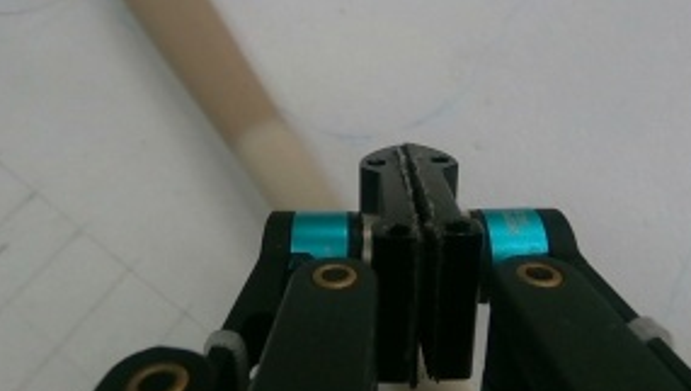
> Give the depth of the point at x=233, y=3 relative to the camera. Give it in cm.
17.4 cm
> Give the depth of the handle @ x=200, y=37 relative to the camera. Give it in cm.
15.5 cm
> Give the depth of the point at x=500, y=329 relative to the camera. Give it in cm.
7.0 cm
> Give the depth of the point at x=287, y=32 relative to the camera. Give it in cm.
16.7 cm
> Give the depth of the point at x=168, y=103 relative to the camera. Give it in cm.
15.6 cm
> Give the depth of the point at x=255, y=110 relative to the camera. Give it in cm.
14.5 cm
